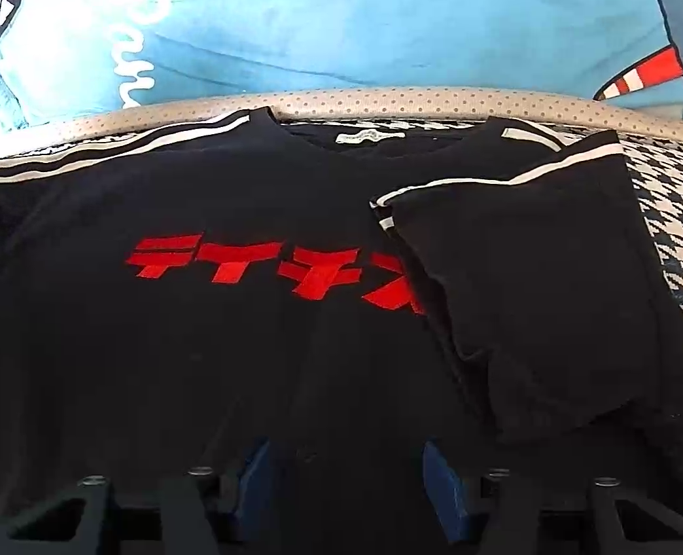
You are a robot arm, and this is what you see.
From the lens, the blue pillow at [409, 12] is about 0.333 metres away.
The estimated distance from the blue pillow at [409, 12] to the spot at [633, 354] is 0.290 metres.
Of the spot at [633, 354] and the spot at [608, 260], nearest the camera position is the spot at [633, 354].
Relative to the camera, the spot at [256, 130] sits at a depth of 0.321 metres.
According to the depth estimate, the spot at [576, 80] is 0.334 metres from the camera.
